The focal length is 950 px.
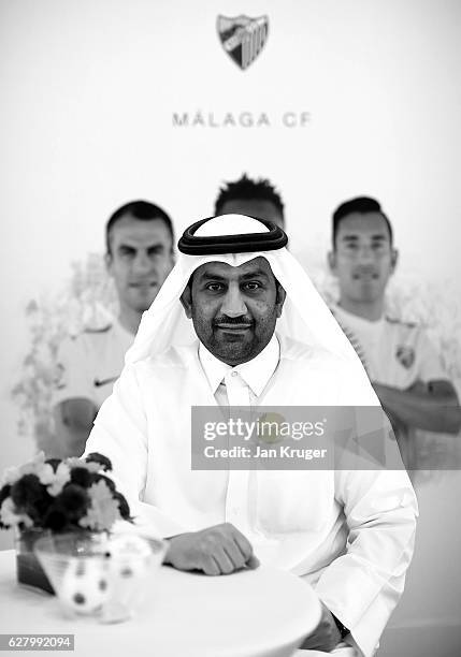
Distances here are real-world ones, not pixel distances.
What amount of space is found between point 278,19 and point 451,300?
1.80m

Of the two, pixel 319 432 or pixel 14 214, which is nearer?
pixel 319 432

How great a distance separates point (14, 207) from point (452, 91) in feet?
8.14

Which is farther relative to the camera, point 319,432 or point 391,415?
point 391,415

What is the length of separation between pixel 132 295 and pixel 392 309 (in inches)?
56.3

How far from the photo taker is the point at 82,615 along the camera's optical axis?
213cm

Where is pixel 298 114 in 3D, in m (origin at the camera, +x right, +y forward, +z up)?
(0.37, 5.20, 1.17)

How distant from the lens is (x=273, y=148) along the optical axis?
5188 mm

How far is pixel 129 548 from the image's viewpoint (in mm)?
2238

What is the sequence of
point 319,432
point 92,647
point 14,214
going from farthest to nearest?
point 14,214 > point 319,432 > point 92,647

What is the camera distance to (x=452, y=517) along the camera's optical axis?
5.28 metres

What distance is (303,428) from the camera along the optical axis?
3.51m

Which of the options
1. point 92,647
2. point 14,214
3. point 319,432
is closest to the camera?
point 92,647

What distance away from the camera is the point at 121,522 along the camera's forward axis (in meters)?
2.84

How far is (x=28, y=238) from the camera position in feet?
16.6

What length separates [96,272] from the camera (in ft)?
16.8

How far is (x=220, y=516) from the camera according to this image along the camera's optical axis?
134 inches

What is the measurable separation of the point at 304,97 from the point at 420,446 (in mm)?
2016

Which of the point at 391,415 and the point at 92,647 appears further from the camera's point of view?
the point at 391,415

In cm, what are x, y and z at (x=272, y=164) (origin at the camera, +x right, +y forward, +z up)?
(23, 518, 89)

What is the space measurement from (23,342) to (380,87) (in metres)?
2.40

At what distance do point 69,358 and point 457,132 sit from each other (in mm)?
2468

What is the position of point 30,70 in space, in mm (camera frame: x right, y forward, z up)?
(-1064, 5074, 1376)
